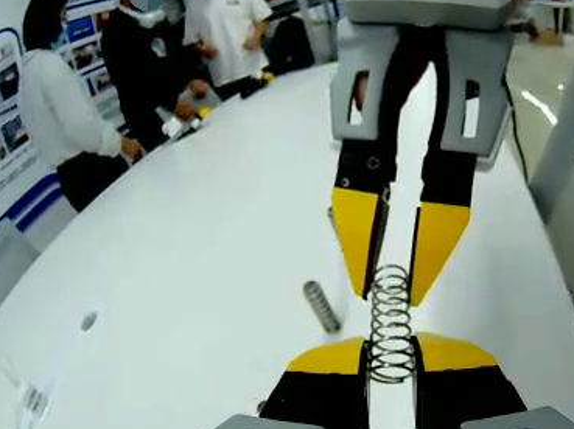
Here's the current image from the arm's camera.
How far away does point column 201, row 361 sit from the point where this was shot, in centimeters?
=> 30 centimeters
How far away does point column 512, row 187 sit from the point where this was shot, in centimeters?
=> 33 centimeters
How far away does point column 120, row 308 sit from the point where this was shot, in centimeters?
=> 43 centimeters
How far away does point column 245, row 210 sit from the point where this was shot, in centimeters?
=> 53 centimeters
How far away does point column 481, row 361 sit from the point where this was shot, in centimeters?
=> 7 centimeters
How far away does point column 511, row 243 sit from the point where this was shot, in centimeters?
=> 27 centimeters
